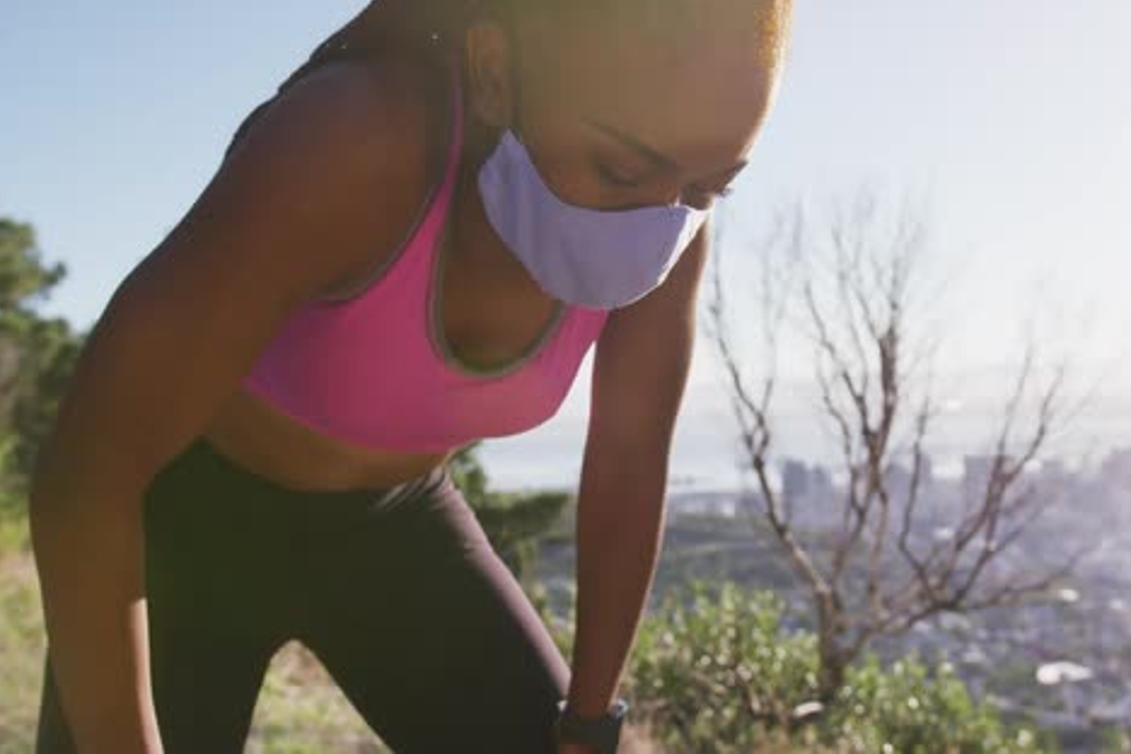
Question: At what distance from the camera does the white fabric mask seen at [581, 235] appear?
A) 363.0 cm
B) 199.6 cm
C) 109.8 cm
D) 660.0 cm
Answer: C) 109.8 cm

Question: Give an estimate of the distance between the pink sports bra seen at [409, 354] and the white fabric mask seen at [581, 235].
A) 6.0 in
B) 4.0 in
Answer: A) 6.0 in

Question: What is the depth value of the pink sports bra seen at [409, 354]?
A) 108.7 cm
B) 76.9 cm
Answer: A) 108.7 cm

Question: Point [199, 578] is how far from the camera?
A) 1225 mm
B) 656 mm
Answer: A) 1225 mm

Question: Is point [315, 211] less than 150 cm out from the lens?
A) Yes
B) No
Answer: A) Yes

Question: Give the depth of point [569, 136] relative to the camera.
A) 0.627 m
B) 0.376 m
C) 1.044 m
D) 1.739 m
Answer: C) 1.044 m

